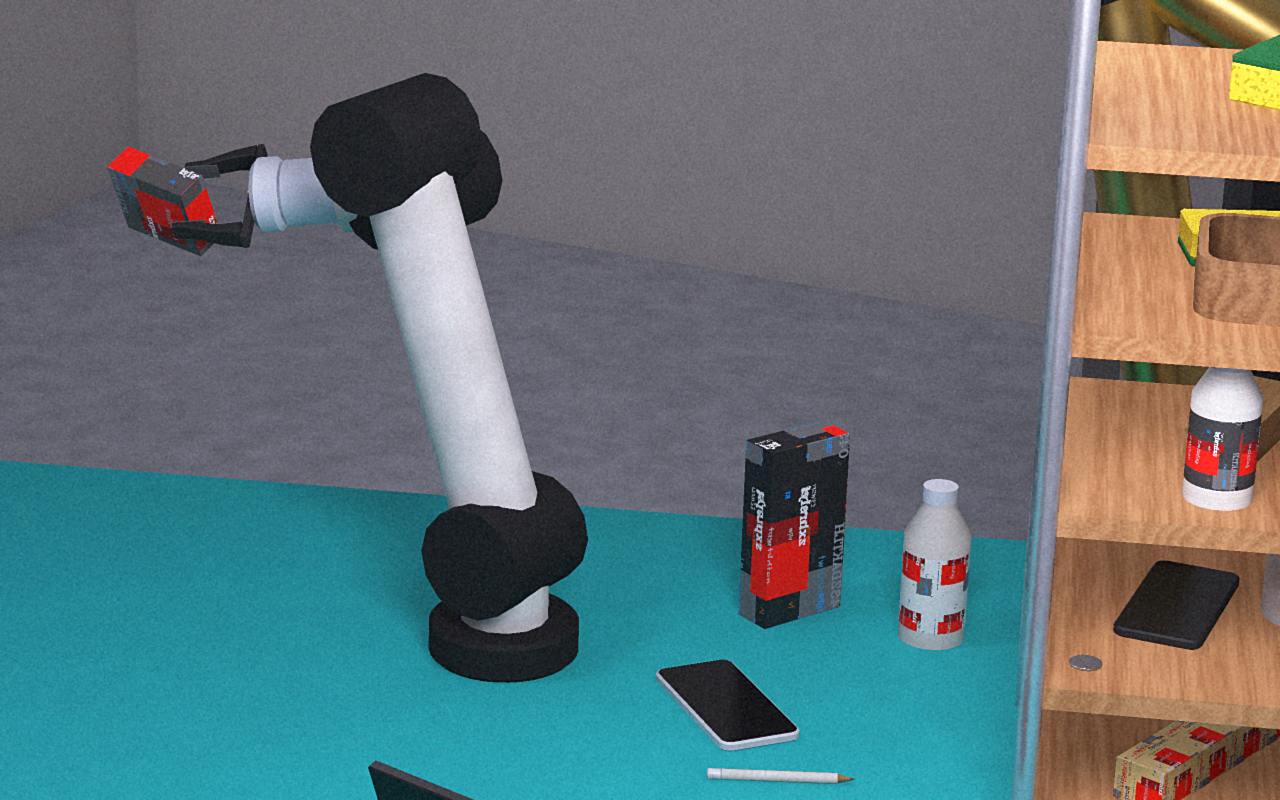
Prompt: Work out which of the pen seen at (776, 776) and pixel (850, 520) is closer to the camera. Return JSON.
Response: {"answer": "pen seen at (776, 776)"}

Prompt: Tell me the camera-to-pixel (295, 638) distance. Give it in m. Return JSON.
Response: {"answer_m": 2.79}

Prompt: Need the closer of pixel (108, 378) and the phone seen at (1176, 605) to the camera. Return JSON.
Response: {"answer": "phone seen at (1176, 605)"}

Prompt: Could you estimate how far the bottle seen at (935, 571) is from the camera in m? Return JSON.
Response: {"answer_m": 2.78}

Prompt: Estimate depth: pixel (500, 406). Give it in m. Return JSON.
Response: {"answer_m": 2.70}

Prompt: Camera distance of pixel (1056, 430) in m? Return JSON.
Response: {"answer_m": 2.31}

